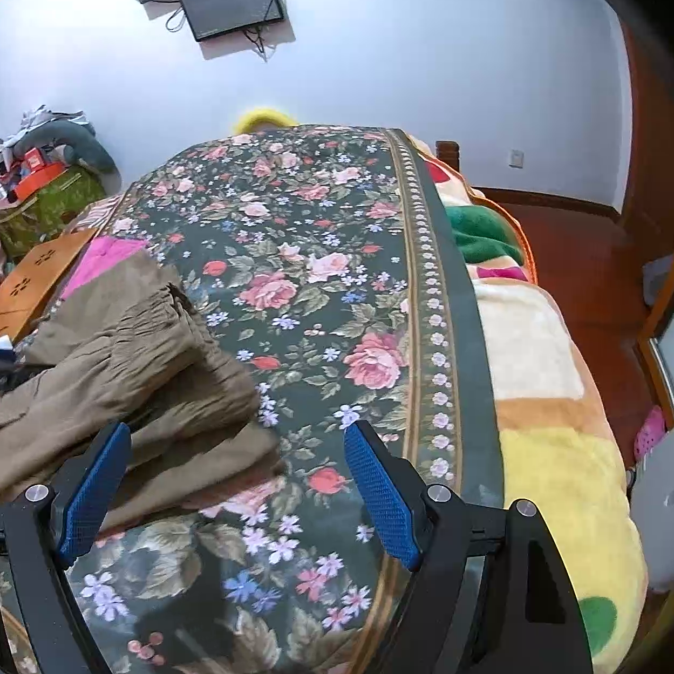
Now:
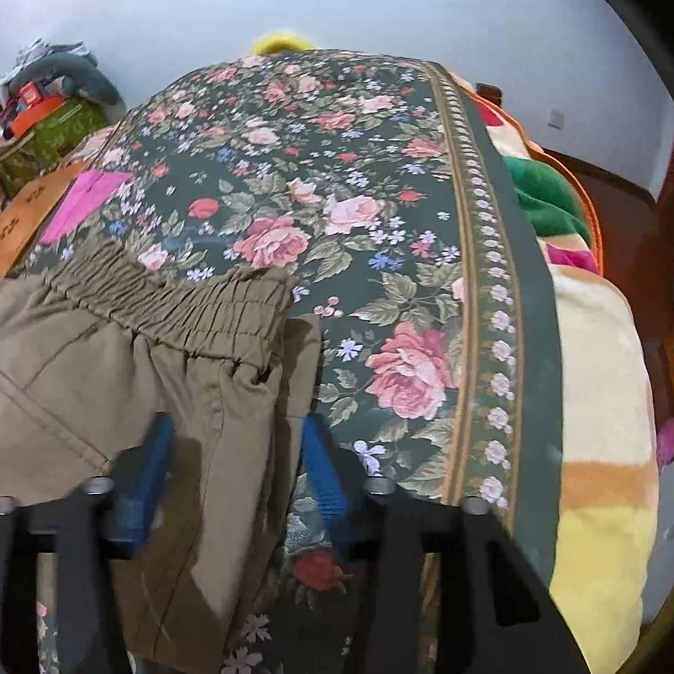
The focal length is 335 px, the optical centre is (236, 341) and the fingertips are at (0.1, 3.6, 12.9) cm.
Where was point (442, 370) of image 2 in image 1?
[396, 357]
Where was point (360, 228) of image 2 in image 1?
[334, 276]
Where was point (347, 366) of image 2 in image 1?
[331, 364]
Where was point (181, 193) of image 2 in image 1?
[195, 257]
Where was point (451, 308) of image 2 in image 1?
[400, 318]
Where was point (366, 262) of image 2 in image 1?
[339, 299]
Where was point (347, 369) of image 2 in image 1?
[330, 366]
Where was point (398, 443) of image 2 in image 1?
[370, 403]
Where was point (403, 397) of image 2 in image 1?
[371, 377]
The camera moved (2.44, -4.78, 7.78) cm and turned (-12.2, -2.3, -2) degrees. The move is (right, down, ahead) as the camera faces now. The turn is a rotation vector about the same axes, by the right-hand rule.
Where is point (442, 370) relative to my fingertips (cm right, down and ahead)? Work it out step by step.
Same point in image 1: (396, 357)
Lens distortion: large, but it has little effect on this depth
Corrected for the turn = (396, 357) rotated by (12.2, 2.3, 2) degrees = (415, 291)
Shift in y = 291 - 370 = -79 px
Pixels from centre = 291 - 341 = -50 px
Depth = (focal length * move down - pixels from centre * move ahead) / shift = (335 * (-4.78) - (-50) * 7.78) / (-79) = (-1601.3 - (-389)) / (-79) = -1212.3 / (-79) = 15.3 cm
Right of the camera ~ 10.9 cm
Down from the camera ~ 1.5 cm
From the fingertips = (right, down, depth) - fingertips = (10.9, 1.5, 15.3) - (0.1, 3.6, 12.9) = (10.8, -2.1, 2.4) cm
Would closing now pinch that exact spot? no
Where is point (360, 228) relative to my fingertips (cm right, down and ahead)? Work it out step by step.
Same point in image 1: (334, 276)
Lens distortion: too large to triangulate
Estimated depth ~ 24.6 cm
Right of the camera ~ 10.0 cm
Down from the camera ~ -9.1 cm
From the fingertips = (right, down, depth) - fingertips = (10.0, -9.1, 24.6) - (0.1, 3.6, 12.9) = (9.9, -12.7, 11.7) cm
Would closing now pinch that exact spot? no
